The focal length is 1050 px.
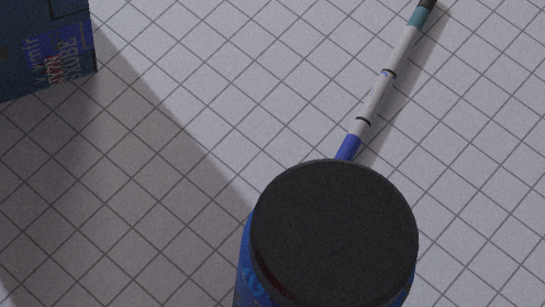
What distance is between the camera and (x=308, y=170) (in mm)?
366

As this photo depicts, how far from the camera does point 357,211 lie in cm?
36.1

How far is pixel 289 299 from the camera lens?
13.65 inches

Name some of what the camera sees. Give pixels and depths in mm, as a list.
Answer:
- jar (320,278): 349 mm
- pen (387,76): 524 mm

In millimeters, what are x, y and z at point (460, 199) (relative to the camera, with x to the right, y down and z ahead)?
(89, 22, 506)

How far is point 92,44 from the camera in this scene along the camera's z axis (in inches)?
19.58

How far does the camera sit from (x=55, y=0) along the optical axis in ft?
1.493

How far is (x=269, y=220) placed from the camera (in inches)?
14.04

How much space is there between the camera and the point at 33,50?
481mm

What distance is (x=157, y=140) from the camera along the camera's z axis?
0.507m
